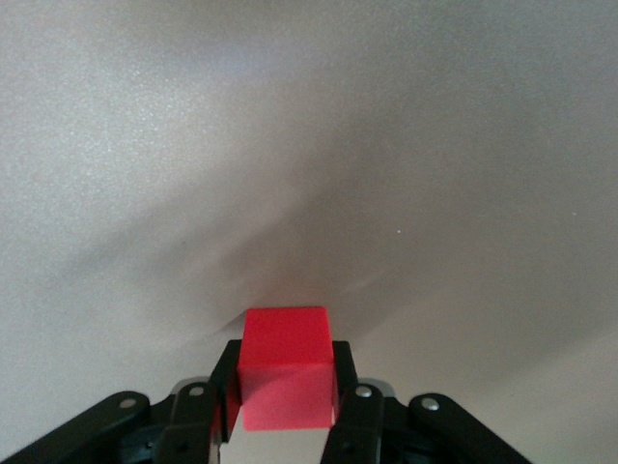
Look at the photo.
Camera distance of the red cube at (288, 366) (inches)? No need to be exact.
Approximately 5 inches.
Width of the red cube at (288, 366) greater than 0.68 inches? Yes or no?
Yes
